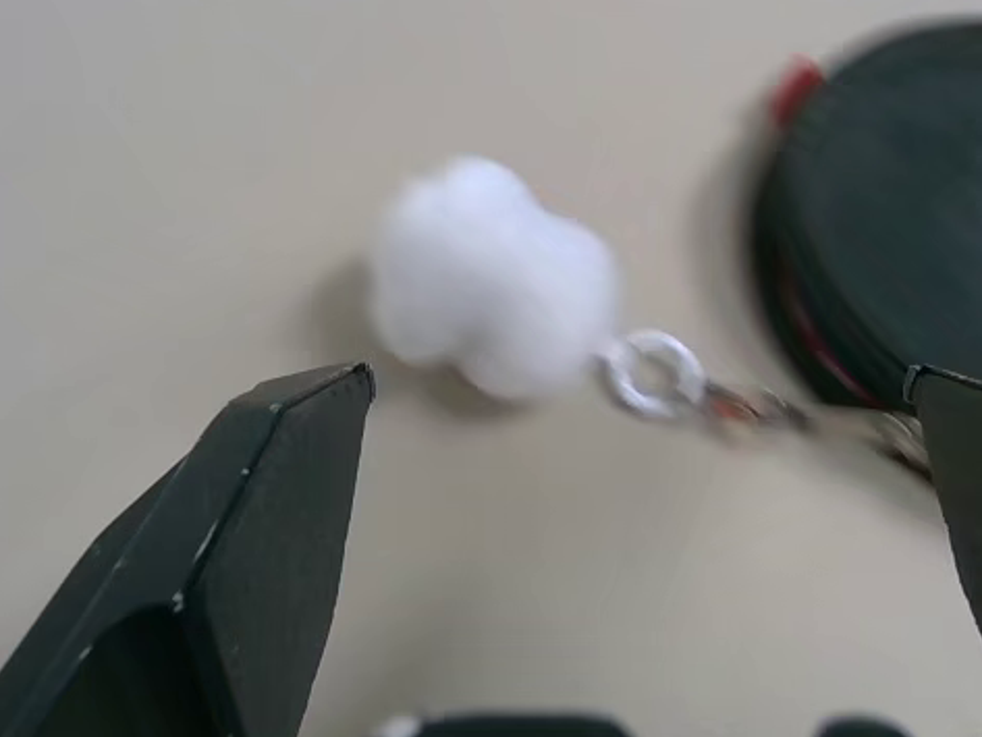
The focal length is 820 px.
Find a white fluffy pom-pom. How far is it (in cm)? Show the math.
Location: (497, 287)
Edge pixels: (389, 215), (585, 362)
Size in the image = sqrt((585 - 389)**2 + (362 - 215)**2) = 245 px
Physical size ~ 5.7 cm
Depth = focal length * physical size / size in the image = 820 * 5.7 / 245 = 19.1 cm
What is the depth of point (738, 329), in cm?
22.1
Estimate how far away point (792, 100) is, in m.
0.264
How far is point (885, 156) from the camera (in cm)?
24.8
